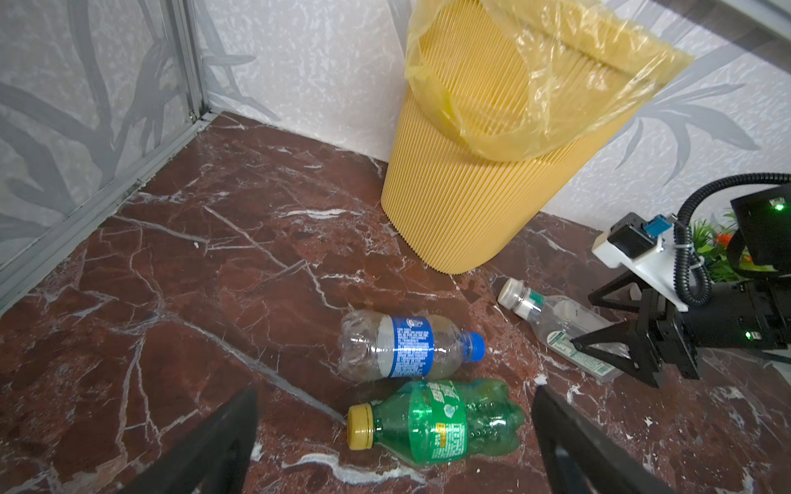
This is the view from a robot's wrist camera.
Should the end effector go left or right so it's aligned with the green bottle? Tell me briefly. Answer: Pretty sure it's right.
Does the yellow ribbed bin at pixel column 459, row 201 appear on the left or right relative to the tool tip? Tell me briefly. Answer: From what I can see, right.
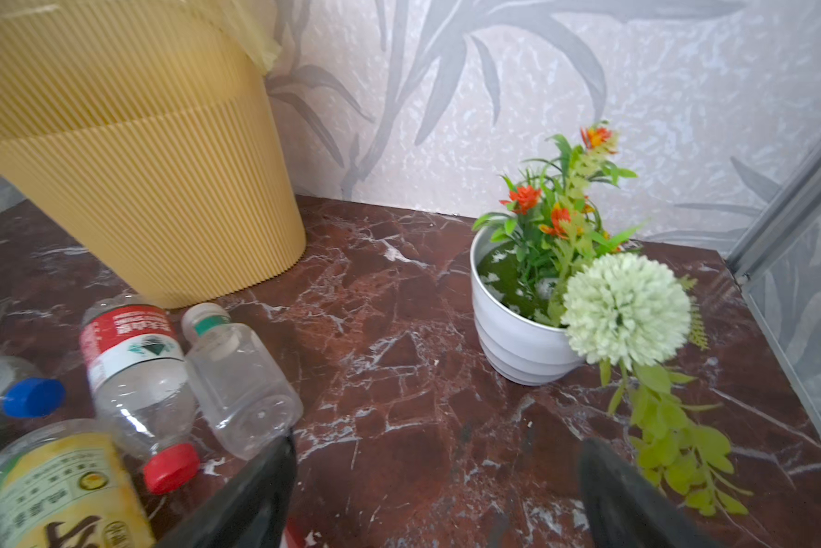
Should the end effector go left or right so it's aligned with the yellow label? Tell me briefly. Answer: Pretty sure it's left.
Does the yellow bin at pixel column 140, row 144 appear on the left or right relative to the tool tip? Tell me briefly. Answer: From what I can see, left.
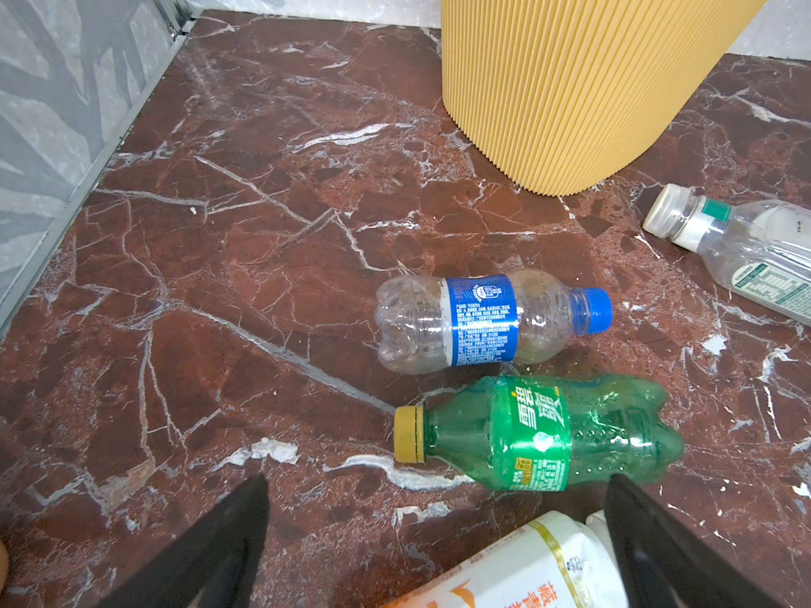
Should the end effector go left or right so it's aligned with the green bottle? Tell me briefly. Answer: Pretty sure it's right.
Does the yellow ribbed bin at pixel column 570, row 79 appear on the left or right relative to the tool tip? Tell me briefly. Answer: From what I can see, right.
